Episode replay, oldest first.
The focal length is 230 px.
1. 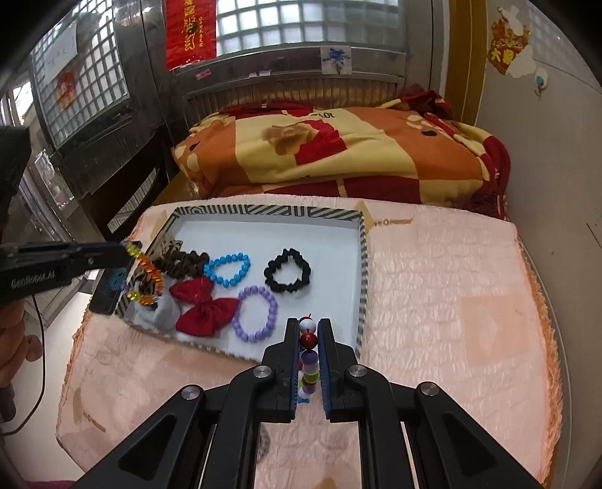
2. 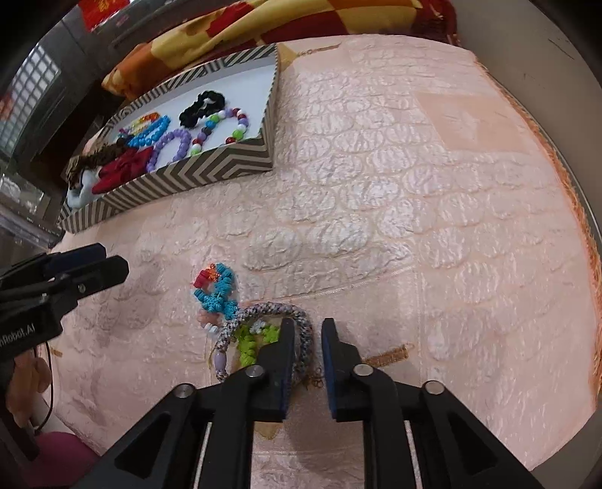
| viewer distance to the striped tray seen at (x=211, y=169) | 0.155 m |
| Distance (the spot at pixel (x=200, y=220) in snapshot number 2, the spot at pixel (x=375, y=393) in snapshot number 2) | 0.162 m |
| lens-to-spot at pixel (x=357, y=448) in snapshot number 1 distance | 0.174 m |
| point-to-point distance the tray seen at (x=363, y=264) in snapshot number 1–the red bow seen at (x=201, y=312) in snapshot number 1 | 0.204 m |
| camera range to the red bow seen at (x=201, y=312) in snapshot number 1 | 0.254 m |
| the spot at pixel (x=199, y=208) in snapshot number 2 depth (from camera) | 0.168 m |
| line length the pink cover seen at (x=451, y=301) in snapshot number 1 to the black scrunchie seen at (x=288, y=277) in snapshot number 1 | 0.227 m |
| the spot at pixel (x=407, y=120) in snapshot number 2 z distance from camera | 0.168 m |
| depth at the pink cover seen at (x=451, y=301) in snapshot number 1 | 0.266 m |
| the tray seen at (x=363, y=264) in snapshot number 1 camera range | 0.276 m |
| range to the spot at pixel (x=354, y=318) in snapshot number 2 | 0.127 m |
